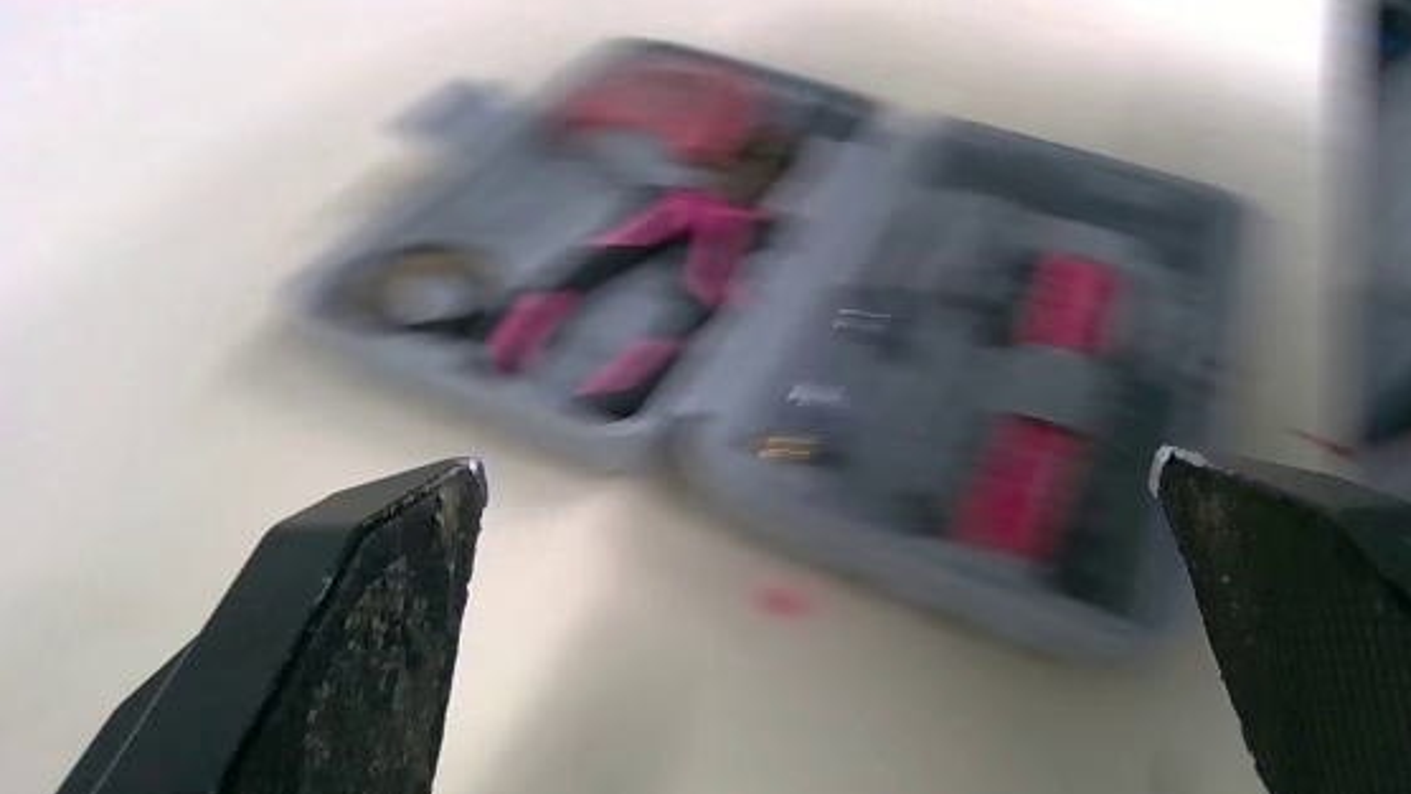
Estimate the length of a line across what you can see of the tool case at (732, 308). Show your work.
Actual size: about 22.6 cm
Edges: (393, 213), (1204, 441)
Apparent size = sqrt((1204 - 393)^2 + (441 - 213)^2) = 842 px
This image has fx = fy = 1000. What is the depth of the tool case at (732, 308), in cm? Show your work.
Depth = focal length * actual size / apparent size = 1000 * 22.6 / 842 = 26.8 cm
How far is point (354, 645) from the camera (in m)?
0.069
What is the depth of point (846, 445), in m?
0.242
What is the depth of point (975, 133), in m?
0.346
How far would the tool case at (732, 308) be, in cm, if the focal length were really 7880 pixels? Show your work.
Depth = focal length * actual size / apparent size = 7880 * 22.6 / 842 = 211.5 cm
